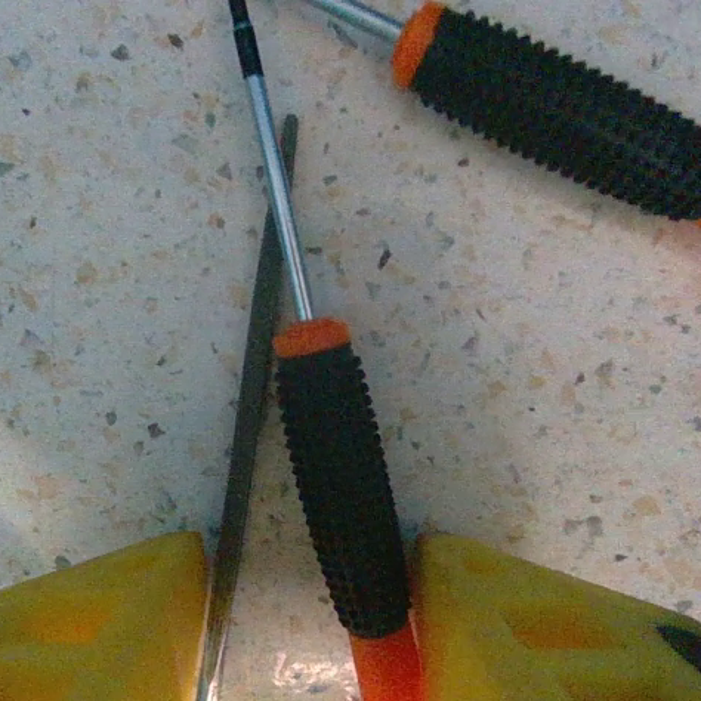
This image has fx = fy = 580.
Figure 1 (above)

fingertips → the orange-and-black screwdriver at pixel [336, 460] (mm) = 23
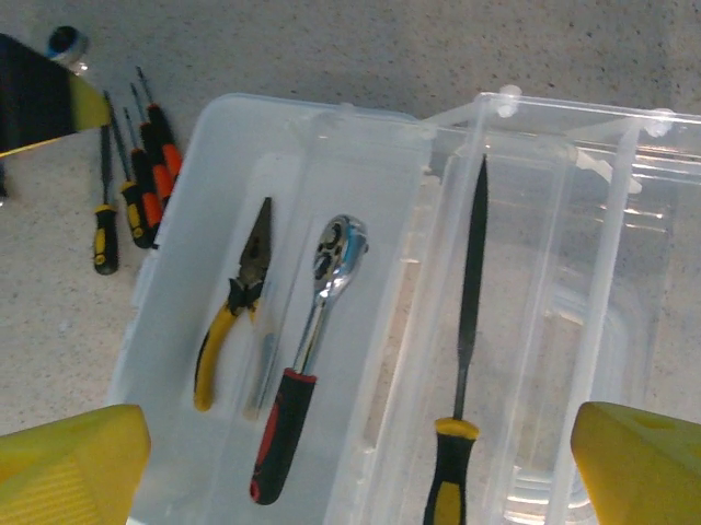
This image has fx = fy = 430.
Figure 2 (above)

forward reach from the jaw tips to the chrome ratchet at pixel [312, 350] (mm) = 108
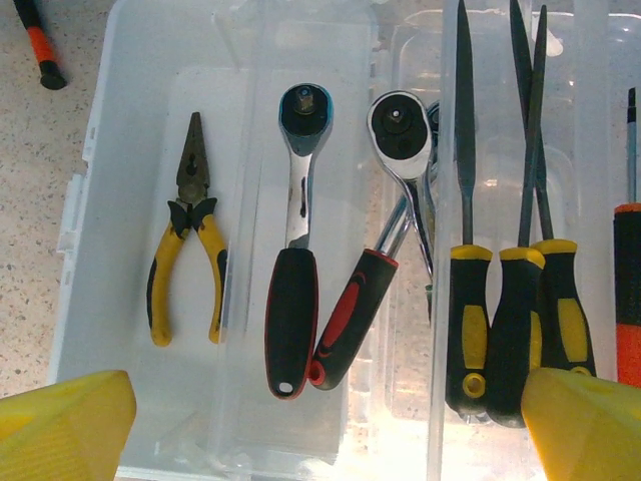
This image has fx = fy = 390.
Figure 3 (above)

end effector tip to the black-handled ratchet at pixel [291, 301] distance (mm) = 86
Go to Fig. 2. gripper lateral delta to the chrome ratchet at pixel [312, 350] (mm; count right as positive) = -22
